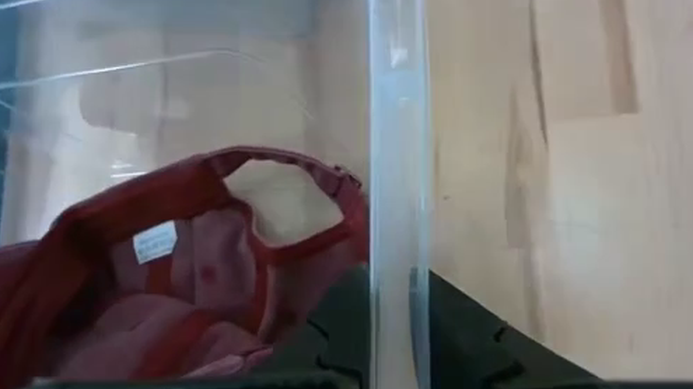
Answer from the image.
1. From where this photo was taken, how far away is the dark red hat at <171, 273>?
~24.1 cm
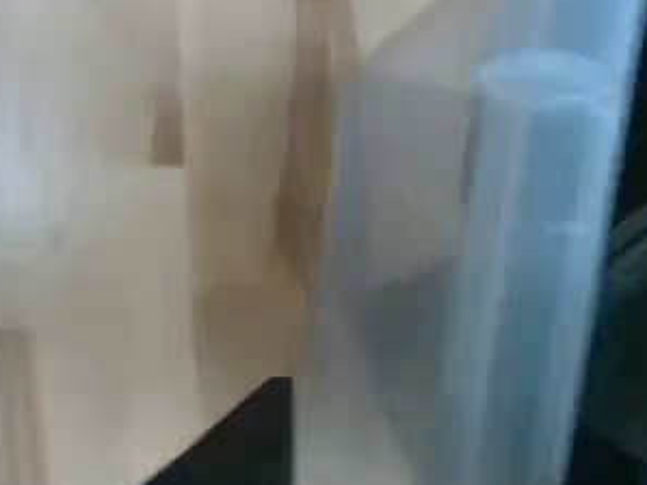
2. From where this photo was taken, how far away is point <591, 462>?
~7.7 cm
